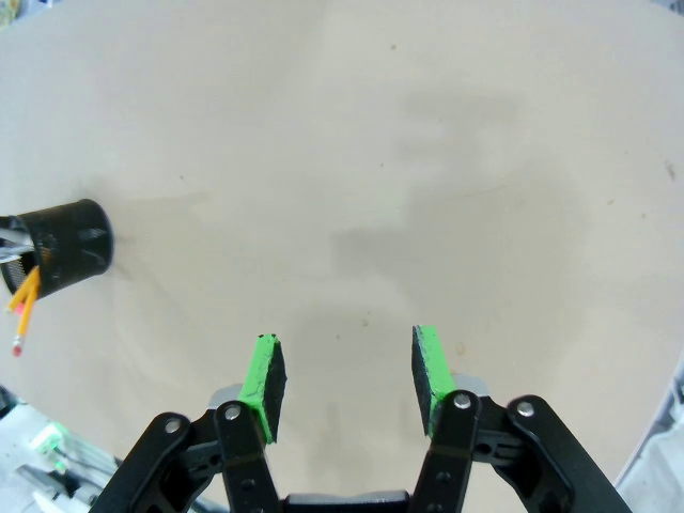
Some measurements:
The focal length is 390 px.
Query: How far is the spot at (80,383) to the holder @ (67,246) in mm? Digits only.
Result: 234
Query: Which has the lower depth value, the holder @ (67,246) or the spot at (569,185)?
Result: spot at (569,185)
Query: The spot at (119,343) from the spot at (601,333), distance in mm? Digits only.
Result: 466
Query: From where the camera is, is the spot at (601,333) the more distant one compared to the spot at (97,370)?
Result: no
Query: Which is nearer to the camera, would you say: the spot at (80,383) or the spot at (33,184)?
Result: spot at (33,184)
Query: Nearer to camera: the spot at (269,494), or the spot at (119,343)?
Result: spot at (269,494)
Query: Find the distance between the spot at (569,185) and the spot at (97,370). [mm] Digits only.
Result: 515
